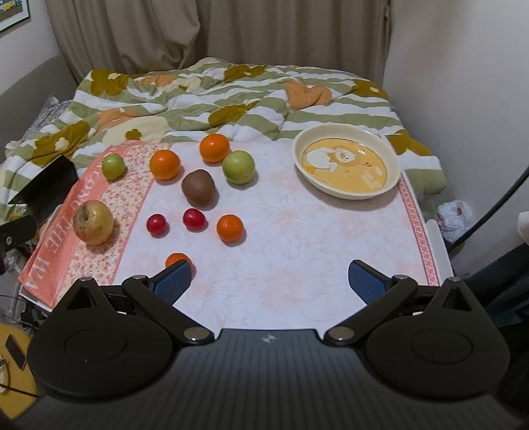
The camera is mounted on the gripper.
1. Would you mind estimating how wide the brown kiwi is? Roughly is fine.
51 mm
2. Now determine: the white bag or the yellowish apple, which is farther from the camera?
the white bag
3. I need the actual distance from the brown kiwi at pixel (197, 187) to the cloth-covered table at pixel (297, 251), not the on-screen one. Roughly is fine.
176 mm
